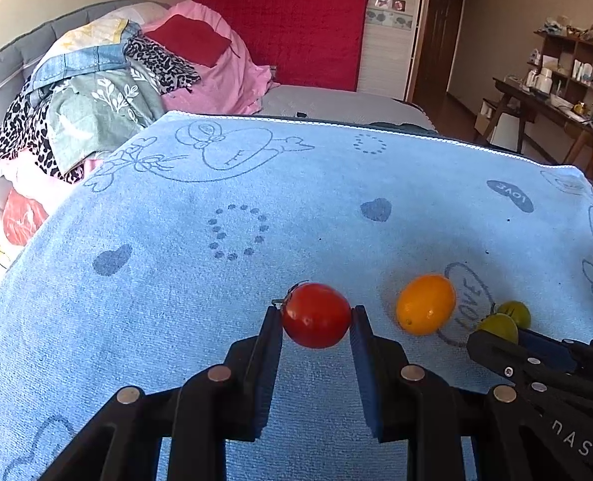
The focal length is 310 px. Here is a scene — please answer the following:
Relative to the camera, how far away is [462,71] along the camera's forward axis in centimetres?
377.9

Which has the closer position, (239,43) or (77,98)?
(77,98)

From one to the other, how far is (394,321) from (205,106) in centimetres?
118.2

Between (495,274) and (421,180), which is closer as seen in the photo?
(495,274)

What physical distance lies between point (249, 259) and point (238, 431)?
164 millimetres

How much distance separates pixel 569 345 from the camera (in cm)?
11.1

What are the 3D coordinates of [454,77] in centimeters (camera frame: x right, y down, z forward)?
(264.5, -278.7, 416.9)

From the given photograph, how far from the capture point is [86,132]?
654 mm

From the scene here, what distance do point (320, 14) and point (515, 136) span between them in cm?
215.1

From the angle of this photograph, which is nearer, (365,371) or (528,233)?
(365,371)

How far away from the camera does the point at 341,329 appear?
0.12 m

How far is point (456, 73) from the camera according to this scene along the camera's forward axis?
4.07m

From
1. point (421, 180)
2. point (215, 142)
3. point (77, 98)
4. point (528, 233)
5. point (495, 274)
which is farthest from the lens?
point (77, 98)

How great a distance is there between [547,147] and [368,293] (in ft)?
8.90

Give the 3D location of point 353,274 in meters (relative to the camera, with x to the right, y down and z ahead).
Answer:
(0.042, 0.025, 0.222)

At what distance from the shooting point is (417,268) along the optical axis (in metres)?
0.23

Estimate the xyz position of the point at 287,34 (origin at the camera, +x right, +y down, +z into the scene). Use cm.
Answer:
(-11.3, -194.8, 244.4)

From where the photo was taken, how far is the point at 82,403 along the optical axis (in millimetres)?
126

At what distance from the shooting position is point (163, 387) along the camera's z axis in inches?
5.73

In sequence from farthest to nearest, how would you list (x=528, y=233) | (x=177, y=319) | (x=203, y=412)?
(x=528, y=233)
(x=177, y=319)
(x=203, y=412)

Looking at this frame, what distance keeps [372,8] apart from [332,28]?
61.3 cm

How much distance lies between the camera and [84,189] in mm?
278

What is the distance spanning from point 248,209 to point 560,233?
1.195 ft
